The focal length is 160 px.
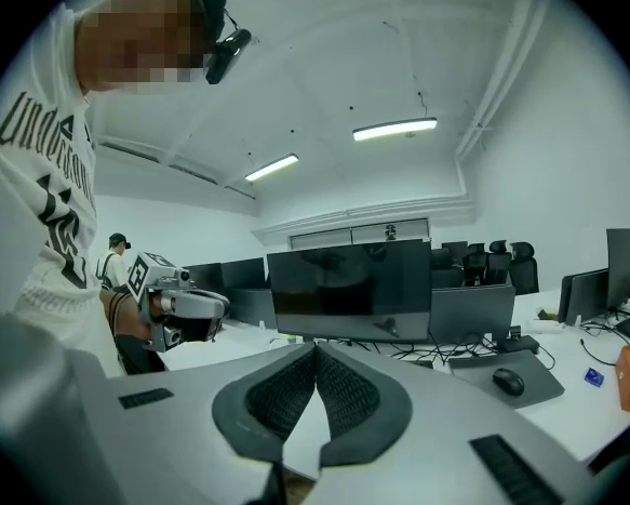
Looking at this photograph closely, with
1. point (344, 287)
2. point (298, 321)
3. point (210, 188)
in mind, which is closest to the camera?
point (344, 287)

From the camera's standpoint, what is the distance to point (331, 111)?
217.5 cm

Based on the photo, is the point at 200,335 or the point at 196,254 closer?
the point at 200,335

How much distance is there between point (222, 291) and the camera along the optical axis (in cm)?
94.1

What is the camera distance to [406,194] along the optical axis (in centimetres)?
308.5

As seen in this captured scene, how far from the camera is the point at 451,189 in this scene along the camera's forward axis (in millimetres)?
2702

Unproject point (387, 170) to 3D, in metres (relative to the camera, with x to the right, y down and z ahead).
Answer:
(1.541, -1.773, 3.157)

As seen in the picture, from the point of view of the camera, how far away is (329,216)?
11.746 feet

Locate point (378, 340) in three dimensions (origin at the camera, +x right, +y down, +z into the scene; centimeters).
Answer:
(23.4, 31.8, 52.7)

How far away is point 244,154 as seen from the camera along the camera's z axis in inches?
116.59

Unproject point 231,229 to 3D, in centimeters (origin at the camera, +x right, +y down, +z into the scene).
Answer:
(-208.8, -58.6, 384.5)

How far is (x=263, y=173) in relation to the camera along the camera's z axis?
9.251ft

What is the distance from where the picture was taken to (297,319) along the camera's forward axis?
25.49 inches

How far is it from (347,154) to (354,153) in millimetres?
162

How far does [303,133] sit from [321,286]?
307.0 centimetres

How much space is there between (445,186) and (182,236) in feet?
17.83

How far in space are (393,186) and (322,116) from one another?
6.457 feet

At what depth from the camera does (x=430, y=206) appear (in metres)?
2.88

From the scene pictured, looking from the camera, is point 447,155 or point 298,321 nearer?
point 298,321

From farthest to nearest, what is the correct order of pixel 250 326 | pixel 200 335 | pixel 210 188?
pixel 210 188
pixel 250 326
pixel 200 335

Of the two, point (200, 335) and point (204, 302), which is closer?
point (204, 302)

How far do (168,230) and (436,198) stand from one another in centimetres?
508.2

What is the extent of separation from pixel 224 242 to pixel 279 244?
1.55 m
